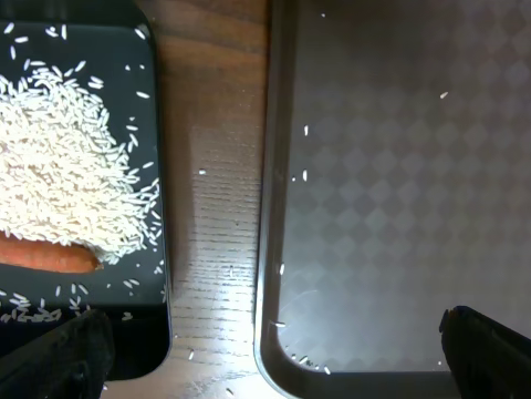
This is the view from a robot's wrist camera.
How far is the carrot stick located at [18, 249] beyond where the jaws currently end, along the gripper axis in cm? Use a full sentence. Along where the gripper points, the separation between its tips and the carrot stick located at [18, 249] is 8.5cm.
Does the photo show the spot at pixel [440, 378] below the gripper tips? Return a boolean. True.
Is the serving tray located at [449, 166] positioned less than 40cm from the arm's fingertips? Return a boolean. true
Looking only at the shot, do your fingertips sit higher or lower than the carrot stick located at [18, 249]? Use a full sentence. The fingertips are lower in the shot.
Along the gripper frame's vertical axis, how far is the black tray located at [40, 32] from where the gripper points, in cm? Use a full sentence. The up/down offset of the black tray located at [40, 32] from the tool axis, in the gripper's frame, is 6.9cm up.
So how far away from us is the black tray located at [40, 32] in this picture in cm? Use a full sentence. The black tray located at [40, 32] has a depth from the camera of 17.5cm.
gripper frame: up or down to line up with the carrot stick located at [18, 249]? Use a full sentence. In the end effector's frame, pointing straight at the carrot stick located at [18, 249] requires the gripper to move down.
